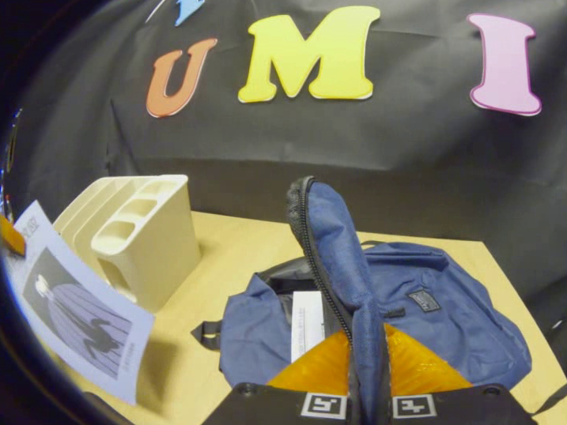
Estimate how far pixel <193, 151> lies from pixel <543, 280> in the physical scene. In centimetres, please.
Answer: 108.4 cm
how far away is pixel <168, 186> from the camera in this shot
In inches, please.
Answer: 19.5 in
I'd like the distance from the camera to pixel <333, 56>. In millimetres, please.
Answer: 509 mm
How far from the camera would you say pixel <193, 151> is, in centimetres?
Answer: 76.3 cm
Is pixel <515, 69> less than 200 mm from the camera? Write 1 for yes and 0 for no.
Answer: 0
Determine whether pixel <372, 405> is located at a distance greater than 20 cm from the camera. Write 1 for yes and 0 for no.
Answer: 0
